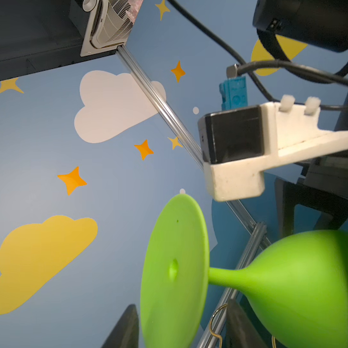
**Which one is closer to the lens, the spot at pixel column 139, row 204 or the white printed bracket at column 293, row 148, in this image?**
the white printed bracket at column 293, row 148

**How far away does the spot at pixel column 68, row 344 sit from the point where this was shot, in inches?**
about 17.5 in

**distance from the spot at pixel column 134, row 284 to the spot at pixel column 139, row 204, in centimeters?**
about 20.7 cm

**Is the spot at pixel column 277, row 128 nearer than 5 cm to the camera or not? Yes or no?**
no

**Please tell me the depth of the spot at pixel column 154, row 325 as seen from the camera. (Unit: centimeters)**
about 10.6 cm

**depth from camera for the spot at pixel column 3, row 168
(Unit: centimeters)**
about 50.4 cm

